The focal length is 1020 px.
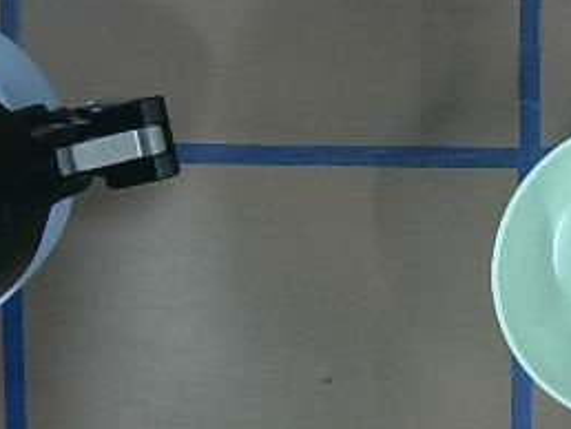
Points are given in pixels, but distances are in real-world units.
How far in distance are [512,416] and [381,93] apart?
167 mm

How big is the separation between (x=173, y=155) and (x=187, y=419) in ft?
0.66

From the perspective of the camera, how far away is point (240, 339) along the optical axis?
50.1 centimetres

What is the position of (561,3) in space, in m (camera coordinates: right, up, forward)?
(0.126, 0.097, 0.455)

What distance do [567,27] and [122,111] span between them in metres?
0.22

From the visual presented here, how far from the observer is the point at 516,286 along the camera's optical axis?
0.44 m

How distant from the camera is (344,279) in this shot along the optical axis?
1.606 ft

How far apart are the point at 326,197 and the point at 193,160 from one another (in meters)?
0.07

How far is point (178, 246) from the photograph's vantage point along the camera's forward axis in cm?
49.8

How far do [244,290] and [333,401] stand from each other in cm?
6.8

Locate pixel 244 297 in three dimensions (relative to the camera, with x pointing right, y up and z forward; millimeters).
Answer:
(-19, -39, 497)

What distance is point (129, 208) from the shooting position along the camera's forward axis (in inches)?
19.63

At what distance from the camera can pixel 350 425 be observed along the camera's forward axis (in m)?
0.50

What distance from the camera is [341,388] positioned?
49.7cm

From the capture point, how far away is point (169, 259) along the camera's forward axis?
1.640 feet

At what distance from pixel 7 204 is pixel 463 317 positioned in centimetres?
25.5

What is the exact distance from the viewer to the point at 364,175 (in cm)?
48.1

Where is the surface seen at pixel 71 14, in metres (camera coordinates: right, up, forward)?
(-0.099, 0.094, 0.489)
